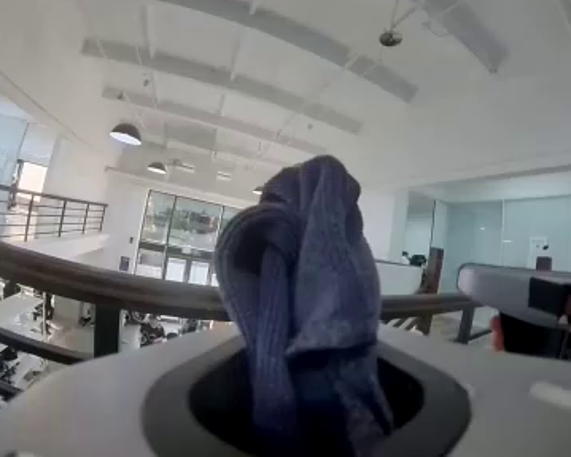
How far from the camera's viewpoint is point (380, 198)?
13.219 feet

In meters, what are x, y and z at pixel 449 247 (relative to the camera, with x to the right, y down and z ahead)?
(3.322, 0.455, 4.284)

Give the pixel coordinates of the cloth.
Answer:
(304, 268)

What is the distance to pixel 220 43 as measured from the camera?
281.7 centimetres

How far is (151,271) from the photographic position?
23.039 feet

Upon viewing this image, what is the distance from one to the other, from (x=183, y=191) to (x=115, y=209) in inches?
83.20

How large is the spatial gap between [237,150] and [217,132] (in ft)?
2.44

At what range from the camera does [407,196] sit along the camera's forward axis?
3.85m

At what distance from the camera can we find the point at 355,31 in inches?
87.38

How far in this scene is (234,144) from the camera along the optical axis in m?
5.96

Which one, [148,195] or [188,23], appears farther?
[148,195]

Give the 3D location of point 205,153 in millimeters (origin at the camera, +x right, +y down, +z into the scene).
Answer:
(-2385, -2183, 6758)

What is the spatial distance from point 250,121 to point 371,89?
2.67 meters

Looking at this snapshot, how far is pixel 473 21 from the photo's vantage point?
4.832 ft

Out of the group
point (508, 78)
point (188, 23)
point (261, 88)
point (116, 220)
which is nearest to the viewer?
point (508, 78)

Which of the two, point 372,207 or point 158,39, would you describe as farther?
point 372,207

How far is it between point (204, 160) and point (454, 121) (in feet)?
20.77

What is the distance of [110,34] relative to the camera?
255.4 cm
